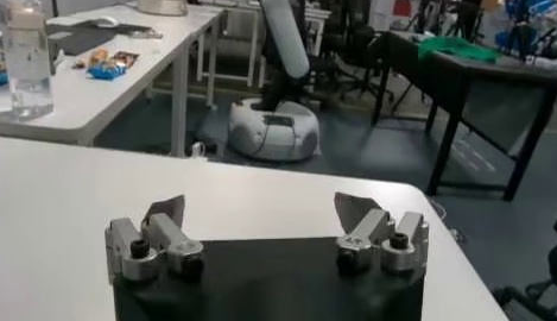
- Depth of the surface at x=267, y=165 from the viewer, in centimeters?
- 235.2 cm
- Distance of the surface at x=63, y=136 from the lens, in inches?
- 27.0 in
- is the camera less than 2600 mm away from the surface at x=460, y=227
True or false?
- true
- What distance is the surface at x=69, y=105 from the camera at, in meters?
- 0.780 m
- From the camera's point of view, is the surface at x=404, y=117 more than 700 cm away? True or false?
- false
